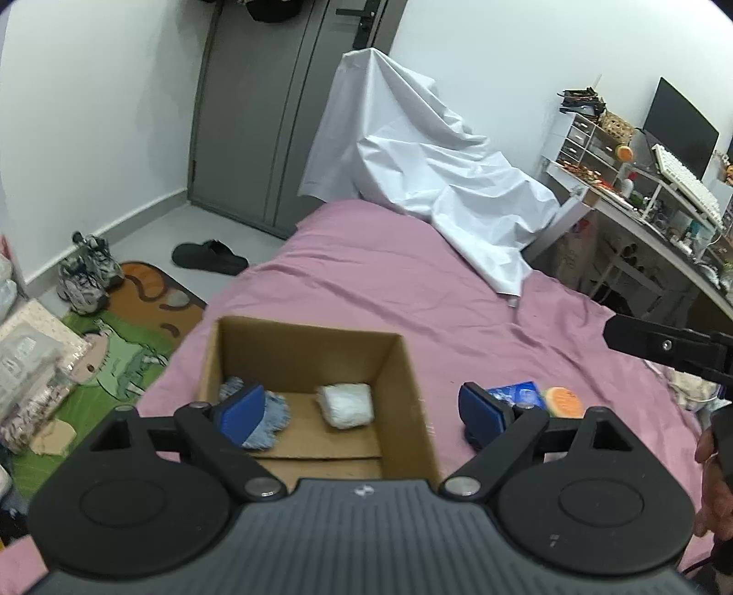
What depth would a depth sensor at the camera report for the point at (181, 224)? Roughly is fine.
About 1332 mm
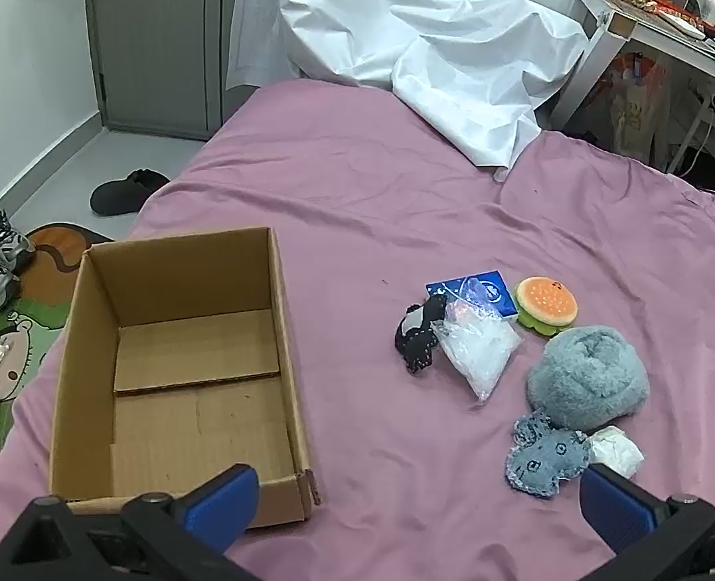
What depth would a depth sensor at the camera report for the point at (578, 159)? Roughly is fine.
About 670 mm
